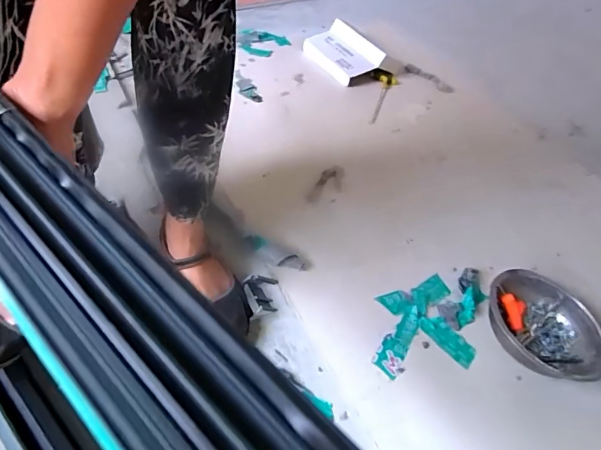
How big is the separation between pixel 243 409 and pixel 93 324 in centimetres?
8.6

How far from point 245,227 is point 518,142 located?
73.3cm

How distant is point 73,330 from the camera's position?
0.725ft

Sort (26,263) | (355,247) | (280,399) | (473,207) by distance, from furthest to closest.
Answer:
(473,207) > (355,247) > (26,263) > (280,399)

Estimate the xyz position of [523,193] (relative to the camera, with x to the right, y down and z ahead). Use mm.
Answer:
(495, -77, 1096)

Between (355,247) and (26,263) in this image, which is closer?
(26,263)

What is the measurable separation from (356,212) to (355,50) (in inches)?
20.18

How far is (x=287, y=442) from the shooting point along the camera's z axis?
21.0cm

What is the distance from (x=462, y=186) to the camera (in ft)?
3.741

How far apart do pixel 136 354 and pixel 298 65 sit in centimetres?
115.5

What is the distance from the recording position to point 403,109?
1.178 m

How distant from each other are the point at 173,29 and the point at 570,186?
0.986 metres

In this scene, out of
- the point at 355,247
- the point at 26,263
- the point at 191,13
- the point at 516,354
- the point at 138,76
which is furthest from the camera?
the point at 355,247

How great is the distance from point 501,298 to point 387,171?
39.2 centimetres

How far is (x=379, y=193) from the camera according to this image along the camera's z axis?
1047mm

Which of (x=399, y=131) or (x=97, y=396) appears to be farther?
(x=399, y=131)

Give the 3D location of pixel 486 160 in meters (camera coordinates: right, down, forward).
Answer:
(0.443, -0.162, 1.156)

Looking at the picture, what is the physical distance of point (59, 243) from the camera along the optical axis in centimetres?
24.1

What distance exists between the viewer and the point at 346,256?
95.2cm

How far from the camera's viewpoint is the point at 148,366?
21.3 cm

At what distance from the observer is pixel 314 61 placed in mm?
1261

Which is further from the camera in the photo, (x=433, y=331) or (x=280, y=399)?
(x=433, y=331)

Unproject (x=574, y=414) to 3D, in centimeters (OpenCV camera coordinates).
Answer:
(40.4, 28.0, 77.2)
